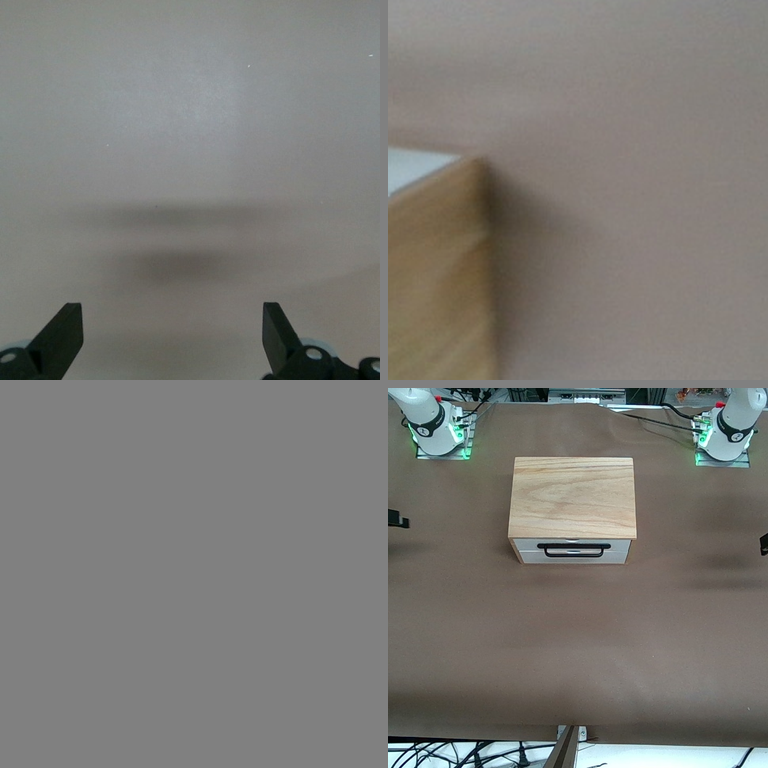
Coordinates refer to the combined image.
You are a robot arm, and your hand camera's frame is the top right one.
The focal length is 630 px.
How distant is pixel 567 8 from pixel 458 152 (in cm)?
15.6

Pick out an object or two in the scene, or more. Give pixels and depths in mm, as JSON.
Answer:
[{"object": "box", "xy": [398, 362], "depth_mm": 452}]

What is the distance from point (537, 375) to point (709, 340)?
6.94 inches

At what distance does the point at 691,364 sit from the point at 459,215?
0.23 meters

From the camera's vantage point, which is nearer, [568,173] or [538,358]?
[568,173]

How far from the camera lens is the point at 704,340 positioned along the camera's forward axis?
502 millimetres

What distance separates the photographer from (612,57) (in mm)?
452

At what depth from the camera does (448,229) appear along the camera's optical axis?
0.50 metres

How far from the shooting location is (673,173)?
18.29 inches

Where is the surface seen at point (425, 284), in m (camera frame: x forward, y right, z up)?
(0.476, -0.119, -0.074)

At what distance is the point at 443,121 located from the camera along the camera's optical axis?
1.725 feet

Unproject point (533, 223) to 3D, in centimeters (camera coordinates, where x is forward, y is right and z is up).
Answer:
(52.6, -3.8, -2.8)

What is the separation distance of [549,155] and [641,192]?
0.258 ft

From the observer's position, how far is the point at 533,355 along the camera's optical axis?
0.58 meters

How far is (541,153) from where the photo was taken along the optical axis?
500 mm

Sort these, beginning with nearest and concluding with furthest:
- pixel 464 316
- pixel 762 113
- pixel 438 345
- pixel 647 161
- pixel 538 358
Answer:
pixel 762 113
pixel 647 161
pixel 438 345
pixel 464 316
pixel 538 358

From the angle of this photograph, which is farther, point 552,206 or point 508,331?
point 508,331

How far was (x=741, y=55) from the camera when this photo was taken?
1.376ft
